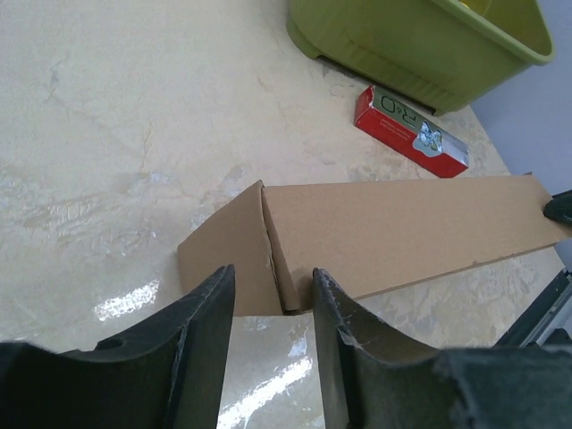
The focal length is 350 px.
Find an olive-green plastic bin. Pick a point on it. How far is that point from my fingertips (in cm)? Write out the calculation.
Where the fingertips would meet: at (272, 275), depth ≈ 14.8 cm
Olive-green plastic bin: at (393, 41), depth ≈ 45.2 cm
Ahead = object depth - fingertip depth = 45.2 - 14.8 = 30.4 cm
Right of the fingertips ≈ 14.2 cm
Down from the fingertips ≈ -25.4 cm
Total distance = √(ahead² + right² + down²) = √(30.4² + 14.2² + (-25.4)²) = 42.1 cm
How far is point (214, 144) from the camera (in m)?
0.38
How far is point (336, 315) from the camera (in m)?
0.09
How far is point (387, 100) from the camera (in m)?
0.48
